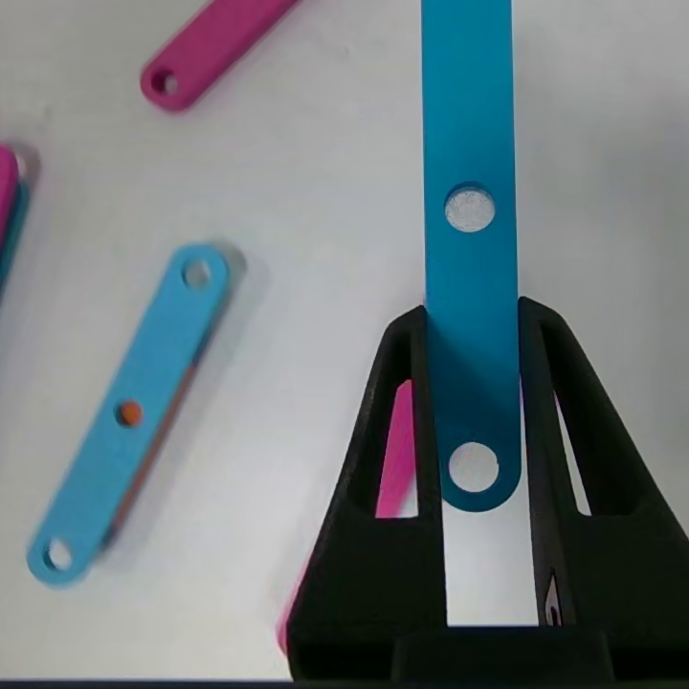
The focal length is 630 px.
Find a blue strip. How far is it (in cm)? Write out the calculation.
Pixel: (463, 146)
Edge pixels: (426, 256), (516, 254)
Span in the image = sqrt((516 - 426)**2 + (256 - 254)**2) = 90 px
Real span ~ 1.8 cm
Depth = focal length * real span / span in the image = 630 * 1.8 / 90 = 12.6 cm
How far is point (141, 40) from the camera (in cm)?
21.5
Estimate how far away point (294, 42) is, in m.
0.212
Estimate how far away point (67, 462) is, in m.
0.211
